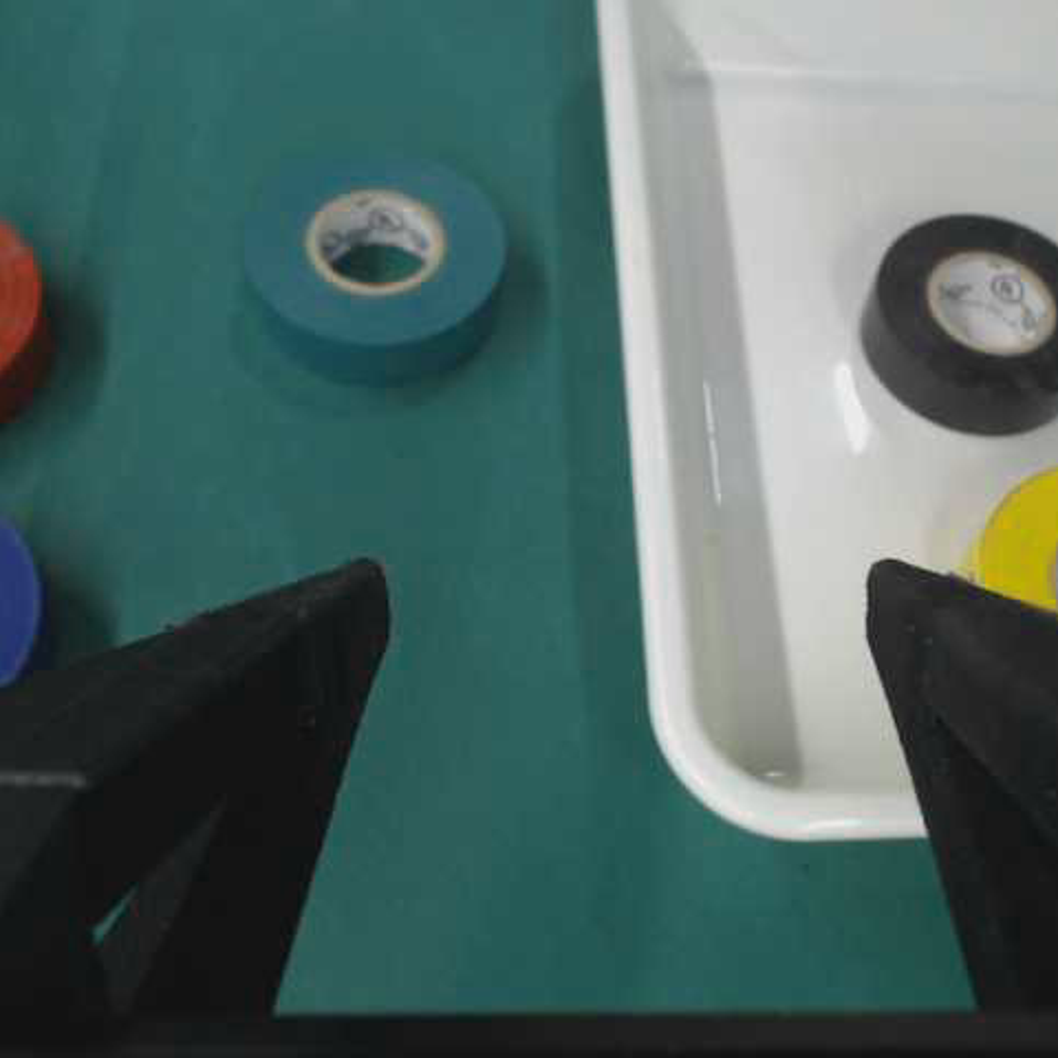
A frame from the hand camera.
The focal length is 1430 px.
How far from the camera would you say the teal roll at (406, 329) is?
=> 14.7 inches
What's the teal roll at (406, 329)'s width?
=> 2.6 inches
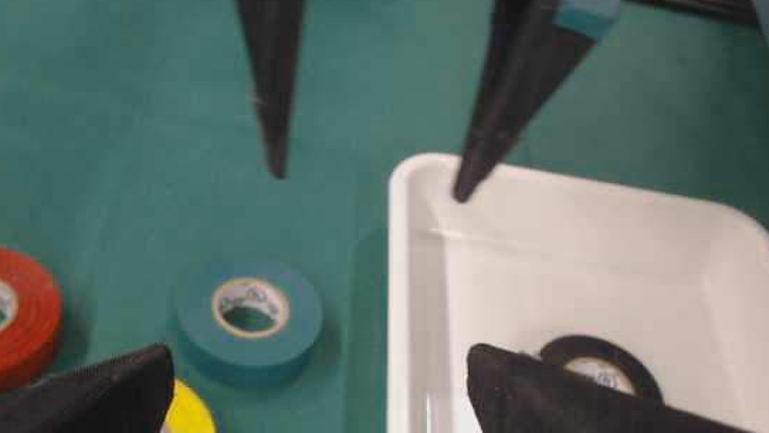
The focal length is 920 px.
How far from the camera would you say the black tape roll at (595, 358) is?
=> 17.9 inches
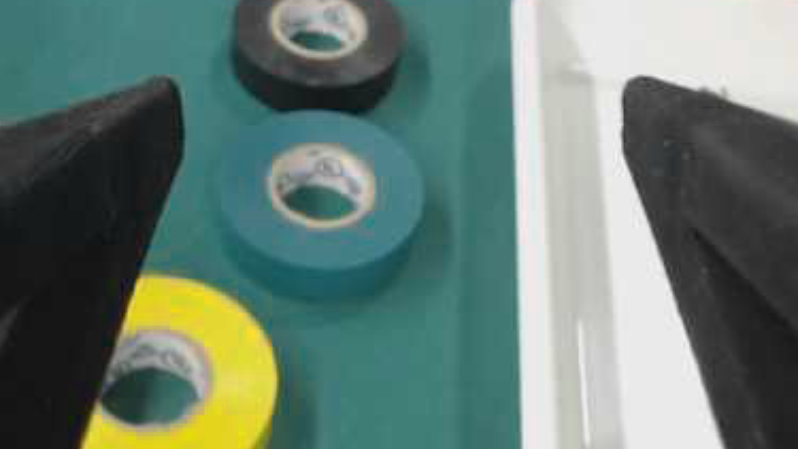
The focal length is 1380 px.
How far from the camera would you say the roll at (311, 254) is?
=> 17.4 inches
